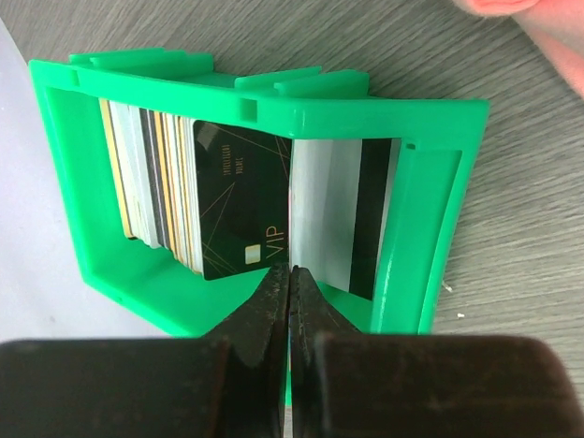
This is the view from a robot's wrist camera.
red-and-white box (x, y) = no red-and-white box visible
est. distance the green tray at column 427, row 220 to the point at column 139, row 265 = 0.16 metres
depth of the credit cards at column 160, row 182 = 0.19 metres
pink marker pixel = pink marker not found
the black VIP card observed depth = 0.19 metres
